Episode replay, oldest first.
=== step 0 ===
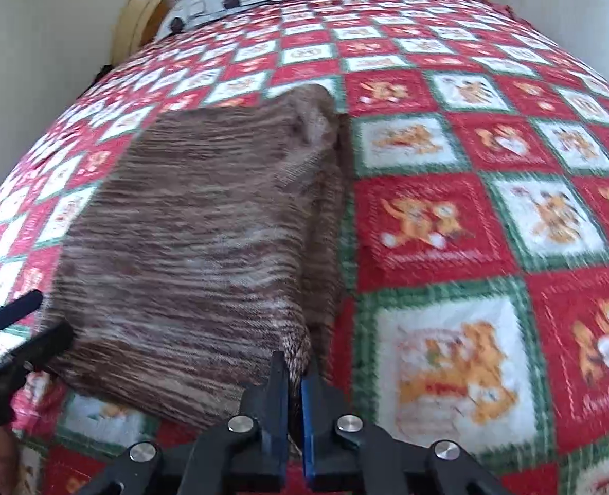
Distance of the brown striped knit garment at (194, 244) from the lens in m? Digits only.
0.166
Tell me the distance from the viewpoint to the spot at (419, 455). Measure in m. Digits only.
0.065
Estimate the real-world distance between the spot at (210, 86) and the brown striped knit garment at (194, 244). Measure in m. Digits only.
0.363
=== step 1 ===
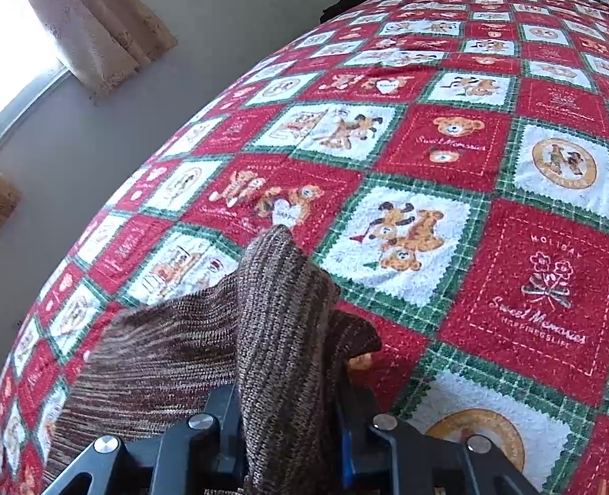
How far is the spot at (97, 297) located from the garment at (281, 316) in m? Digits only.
0.264
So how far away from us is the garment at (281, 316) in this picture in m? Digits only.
0.096
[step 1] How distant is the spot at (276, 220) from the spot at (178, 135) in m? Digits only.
0.352
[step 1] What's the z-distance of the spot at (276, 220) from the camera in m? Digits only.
0.234
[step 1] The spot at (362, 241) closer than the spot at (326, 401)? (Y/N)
N.
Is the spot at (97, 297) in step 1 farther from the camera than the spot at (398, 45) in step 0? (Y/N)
N.
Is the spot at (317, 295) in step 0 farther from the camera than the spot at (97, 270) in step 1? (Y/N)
N.
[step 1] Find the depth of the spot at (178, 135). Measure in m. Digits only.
0.478
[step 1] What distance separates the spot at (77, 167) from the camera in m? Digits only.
0.942
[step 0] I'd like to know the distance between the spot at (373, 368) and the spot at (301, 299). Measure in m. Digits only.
0.044
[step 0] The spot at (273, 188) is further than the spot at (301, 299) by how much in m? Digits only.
0.044
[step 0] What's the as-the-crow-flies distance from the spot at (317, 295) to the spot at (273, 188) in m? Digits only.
0.072
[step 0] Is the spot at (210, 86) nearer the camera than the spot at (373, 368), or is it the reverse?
spot at (373, 368)
